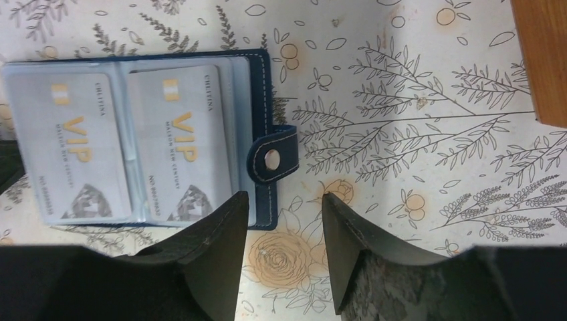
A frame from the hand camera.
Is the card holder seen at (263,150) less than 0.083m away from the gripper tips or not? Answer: Yes.
